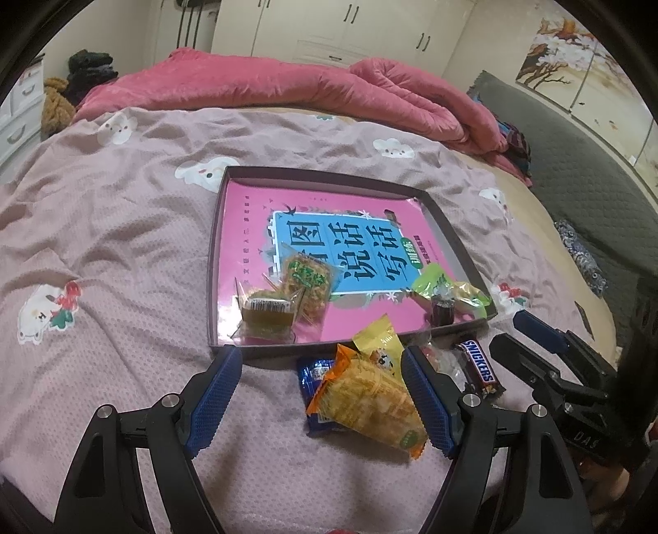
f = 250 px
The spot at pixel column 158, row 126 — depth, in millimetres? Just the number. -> 308
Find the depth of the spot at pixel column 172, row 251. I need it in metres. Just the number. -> 0.214
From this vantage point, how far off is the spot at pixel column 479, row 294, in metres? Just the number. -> 0.257
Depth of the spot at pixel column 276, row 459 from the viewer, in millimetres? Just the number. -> 144
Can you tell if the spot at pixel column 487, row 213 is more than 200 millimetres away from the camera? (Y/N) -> Y
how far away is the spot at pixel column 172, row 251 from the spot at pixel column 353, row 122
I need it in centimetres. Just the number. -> 63.4
